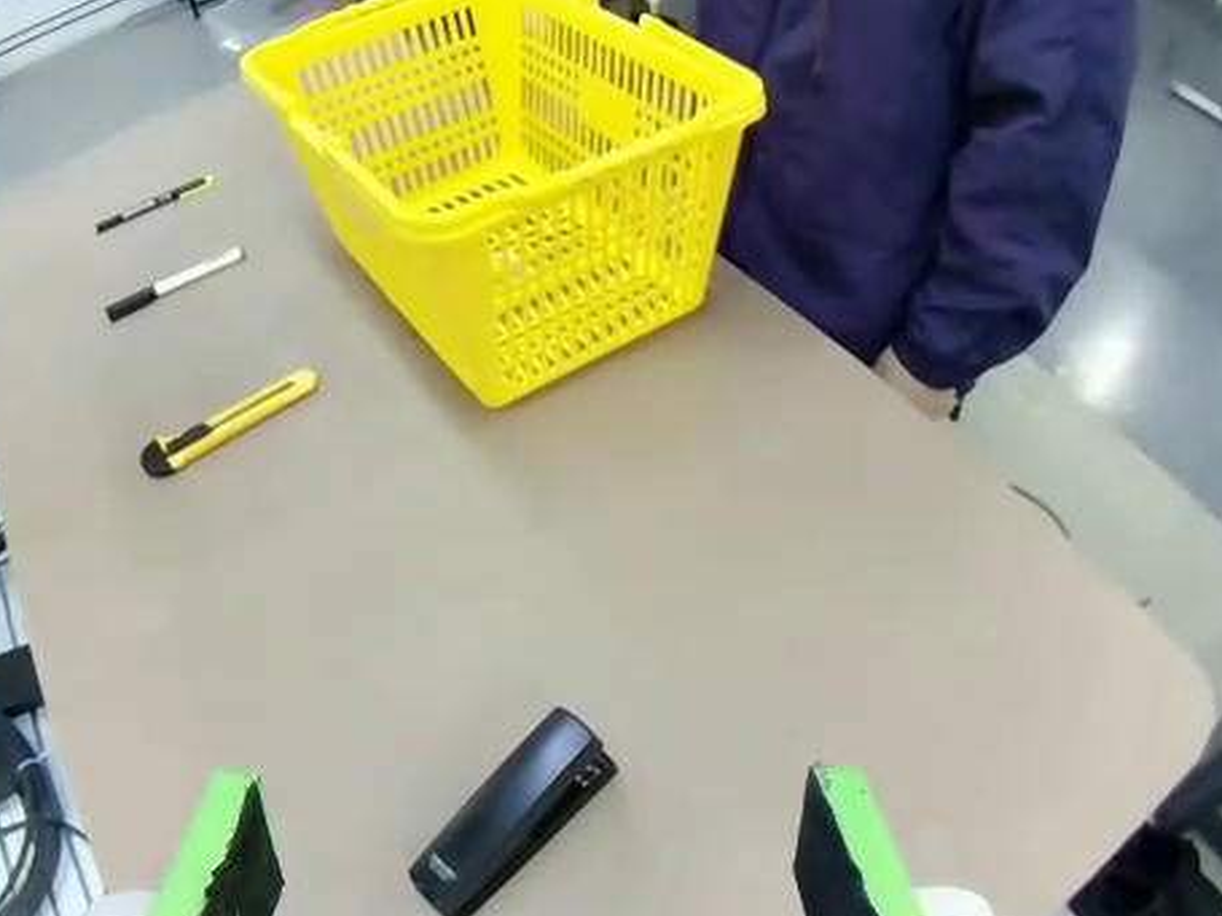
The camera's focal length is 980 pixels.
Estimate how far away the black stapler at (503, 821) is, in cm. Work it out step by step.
Actual span: about 11.2 cm
Edges: (428, 897), (592, 734)
Span in pixels = sqrt((592 - 428)^2 + (897 - 734)^2) = 231 px
Depth = focal length * actual span / span in pixels = 980 * 11.2 / 231 = 47.5 cm
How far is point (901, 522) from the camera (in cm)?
57.4
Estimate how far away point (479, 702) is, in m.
0.534
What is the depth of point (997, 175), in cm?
59.6
